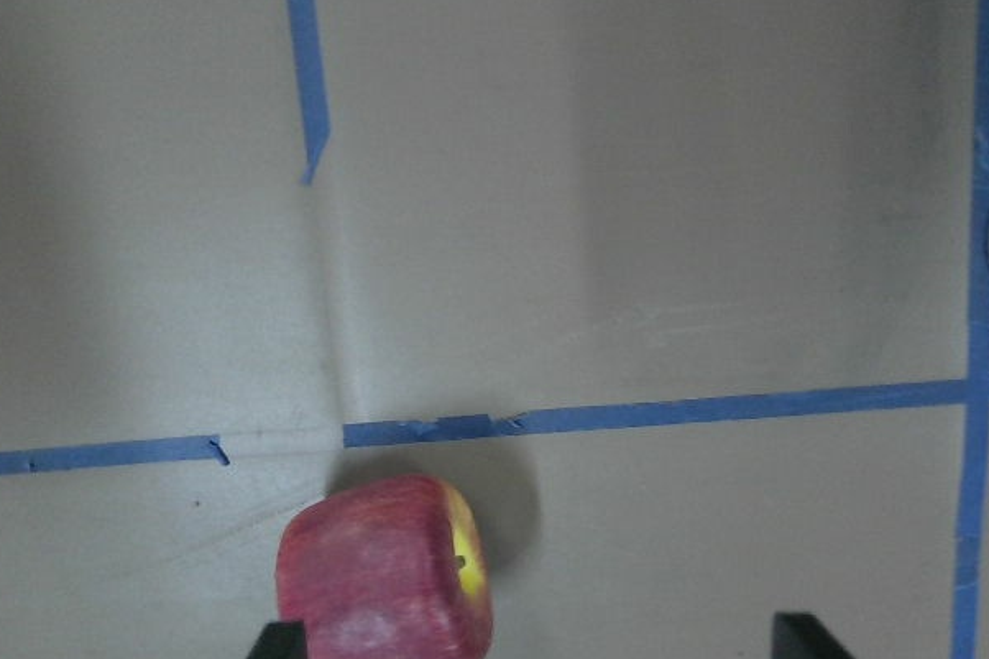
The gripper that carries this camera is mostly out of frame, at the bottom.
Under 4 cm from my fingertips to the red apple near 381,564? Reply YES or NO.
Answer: NO
